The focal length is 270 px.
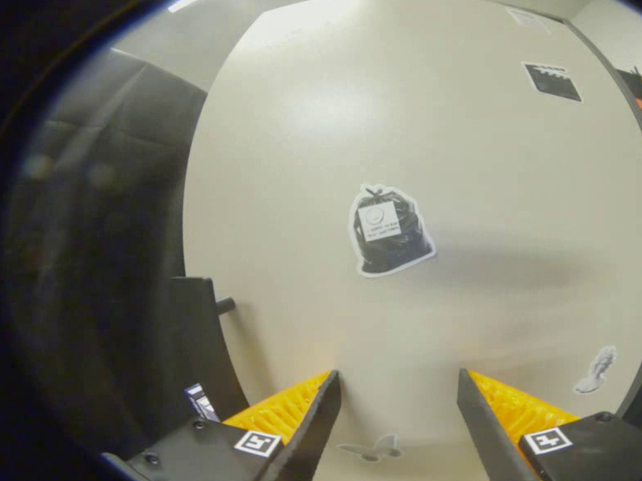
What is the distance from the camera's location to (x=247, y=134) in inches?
6.70

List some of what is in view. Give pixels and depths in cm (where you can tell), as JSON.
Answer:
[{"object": "pale sticker", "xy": [597, 370]}, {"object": "dark upright panel", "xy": [190, 347]}, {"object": "shoe cabinet door", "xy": [449, 167], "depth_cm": 12.9}, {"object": "black bag", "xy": [390, 231]}, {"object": "small dark rectangular sticker", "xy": [552, 81]}, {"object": "short dark knob", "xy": [225, 306]}]

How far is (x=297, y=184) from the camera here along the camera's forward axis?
15.4 centimetres

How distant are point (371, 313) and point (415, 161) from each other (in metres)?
0.098

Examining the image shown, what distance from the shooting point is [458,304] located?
0.123m

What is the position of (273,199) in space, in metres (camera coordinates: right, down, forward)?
(-0.029, -0.028, 0.158)

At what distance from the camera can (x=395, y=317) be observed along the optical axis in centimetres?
13.3

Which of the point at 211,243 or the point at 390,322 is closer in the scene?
the point at 390,322

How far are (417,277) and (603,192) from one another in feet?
0.464

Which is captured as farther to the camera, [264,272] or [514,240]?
[264,272]

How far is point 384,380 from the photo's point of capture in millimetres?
133

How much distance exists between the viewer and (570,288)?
0.102 metres

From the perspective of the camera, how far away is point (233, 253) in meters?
0.165

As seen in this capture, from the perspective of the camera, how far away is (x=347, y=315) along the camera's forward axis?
14.1 cm

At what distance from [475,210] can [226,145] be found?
0.170 metres

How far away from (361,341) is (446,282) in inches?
2.36

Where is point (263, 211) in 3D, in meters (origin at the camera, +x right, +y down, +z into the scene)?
(-0.035, -0.020, 0.160)
